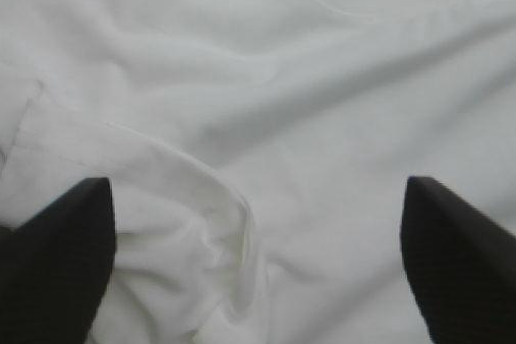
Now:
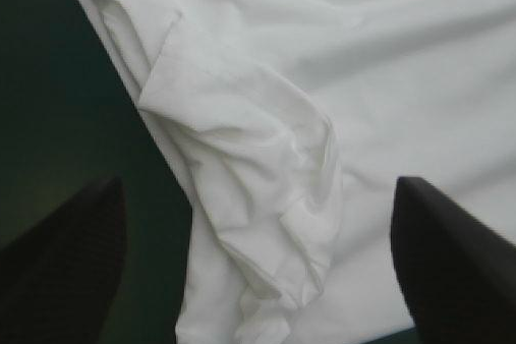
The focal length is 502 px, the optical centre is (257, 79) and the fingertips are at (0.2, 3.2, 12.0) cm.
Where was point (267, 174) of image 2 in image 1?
[170, 286]
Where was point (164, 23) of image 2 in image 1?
[19, 101]
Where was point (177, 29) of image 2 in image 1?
[36, 108]
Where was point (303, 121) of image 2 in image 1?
[215, 205]
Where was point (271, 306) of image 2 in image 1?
out of view
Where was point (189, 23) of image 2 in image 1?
[56, 97]
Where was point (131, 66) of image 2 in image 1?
out of view
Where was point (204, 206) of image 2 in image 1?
[95, 338]
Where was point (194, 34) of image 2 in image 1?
[61, 112]
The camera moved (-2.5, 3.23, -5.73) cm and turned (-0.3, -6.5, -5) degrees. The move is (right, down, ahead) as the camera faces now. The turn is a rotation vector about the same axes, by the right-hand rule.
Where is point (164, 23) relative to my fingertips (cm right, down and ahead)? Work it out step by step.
Same point in image 1: (19, 101)
Lens distortion: small
Without the rotation = (19, 101) rotated by (0.3, 6.5, 5) degrees = (85, 80)
Parallax in x = 85 − 164 = -79 px
Pixels from centre = 85 − 257 = -172 px
Depth = (focal length × move right − pixels from centre × move ahead) ÷ parallax = (502 × (-2.5) − (-172) × (-5.73)) ÷ (-79) = (-1255 − 985.56) ÷ (-79) = -2240.56 ÷ (-79) = 28.4 cm
Right of the camera = (x − centre x) × depth ÷ focal length = (164 − 257) × 28.4 ÷ 502 = -5.3 cm
Down from the camera = (y − centre y) × depth ÷ focal length = (23 − 79) × 28.4 ÷ 502 = -3.2 cm
Offset = (right, down, depth) − fingertips = (-5.3, -3.2, 28.4) − (0.2, 3.2, 12.0) = (-5.5, -6.4, 16.4) cm
Is that point where the fingertips would close? no
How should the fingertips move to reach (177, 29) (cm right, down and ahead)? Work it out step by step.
Same point in image 1: (36, 108)
Lens distortion: small
Without the rotation = (36, 108) rotated by (0.3, 6.5, 5) degrees = (100, 88)
Parallax in x = 100 − 177 = -77 px
Pixels from centre = 100 − 257 = -157 px
Depth = (focal length × move right − pixels from centre × move ahead) ÷ parallax = (502 × (-2.5) − (-157) × (-5.73)) ÷ (-77) = (-1255 − 899.61) ÷ (-77) = -2154.61 ÷ (-77) = 28.0 cm
Right of the camera = (x − centre x) × depth ÷ focal length = (177 − 257) × 28.0 ÷ 502 = -4.5 cm
Down from the camera = (y − centre y) × depth ÷ focal length = (29 − 79) × 28.0 ÷ 502 = -2.8 cm
Offset = (right, down, depth) − fingertips = (-4.5, -2.8, 28.0) − (0.2, 3.2, 12.0) = (-4.7, -6.0, 16.0) cm
Is that point where the fingertips would close? no
